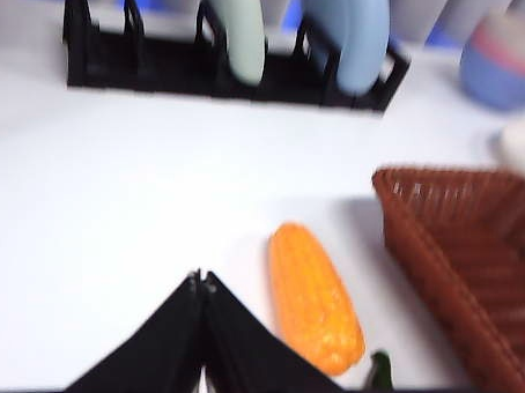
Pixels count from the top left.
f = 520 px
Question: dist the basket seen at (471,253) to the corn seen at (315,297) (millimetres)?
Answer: roughly 213 millimetres

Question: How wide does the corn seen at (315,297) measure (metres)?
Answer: The corn seen at (315,297): about 0.056 metres.

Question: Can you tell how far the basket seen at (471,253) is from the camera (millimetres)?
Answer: 481 millimetres from the camera.

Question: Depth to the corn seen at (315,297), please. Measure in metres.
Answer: Roughly 0.352 metres from the viewpoint.

